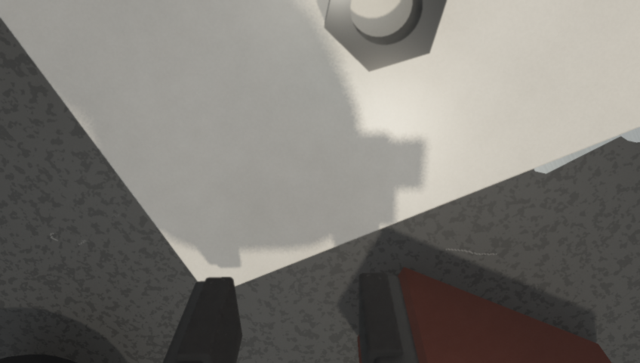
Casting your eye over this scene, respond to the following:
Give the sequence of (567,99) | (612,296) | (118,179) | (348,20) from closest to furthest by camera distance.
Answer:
(348,20), (567,99), (118,179), (612,296)

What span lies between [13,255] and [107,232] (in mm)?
44

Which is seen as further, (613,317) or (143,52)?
(613,317)

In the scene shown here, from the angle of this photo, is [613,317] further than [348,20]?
Yes

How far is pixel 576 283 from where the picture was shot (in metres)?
0.187

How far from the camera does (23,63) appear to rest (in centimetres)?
15.1

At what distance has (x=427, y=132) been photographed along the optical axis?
0.127 metres

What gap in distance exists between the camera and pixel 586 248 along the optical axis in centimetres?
18.0

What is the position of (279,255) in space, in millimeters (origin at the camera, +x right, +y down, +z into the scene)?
(-13, 24, 147)

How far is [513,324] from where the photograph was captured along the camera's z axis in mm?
183

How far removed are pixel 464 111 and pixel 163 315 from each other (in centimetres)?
15.6

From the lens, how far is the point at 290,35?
0.382 feet

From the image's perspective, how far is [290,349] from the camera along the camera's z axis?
0.678 feet

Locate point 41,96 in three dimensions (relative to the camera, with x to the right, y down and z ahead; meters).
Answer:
(-0.098, -0.030, 0.156)

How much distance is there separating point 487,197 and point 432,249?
1.20 inches

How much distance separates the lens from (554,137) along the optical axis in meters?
0.127

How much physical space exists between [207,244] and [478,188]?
0.088 m
